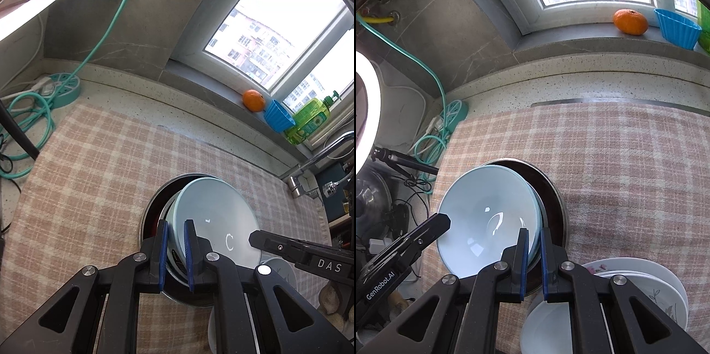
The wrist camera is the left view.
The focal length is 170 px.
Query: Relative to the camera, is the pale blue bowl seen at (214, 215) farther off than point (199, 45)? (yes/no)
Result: No.
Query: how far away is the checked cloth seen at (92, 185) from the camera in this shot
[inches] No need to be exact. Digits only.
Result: 8
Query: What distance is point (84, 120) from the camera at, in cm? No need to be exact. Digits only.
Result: 24
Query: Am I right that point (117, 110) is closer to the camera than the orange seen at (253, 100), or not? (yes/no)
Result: Yes.
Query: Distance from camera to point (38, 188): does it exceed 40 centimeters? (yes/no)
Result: No.
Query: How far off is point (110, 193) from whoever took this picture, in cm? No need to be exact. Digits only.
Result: 21
